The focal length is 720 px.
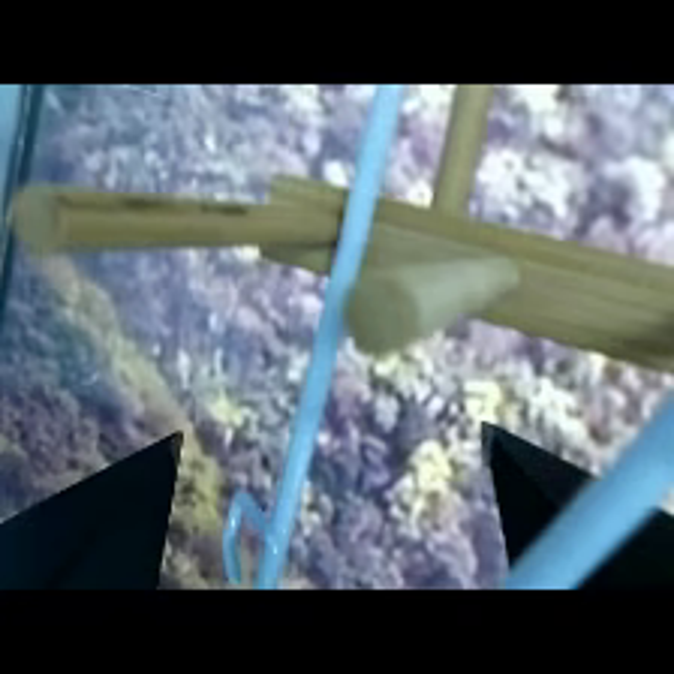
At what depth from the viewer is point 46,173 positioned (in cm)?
19.9

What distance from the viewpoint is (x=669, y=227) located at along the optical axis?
150 mm
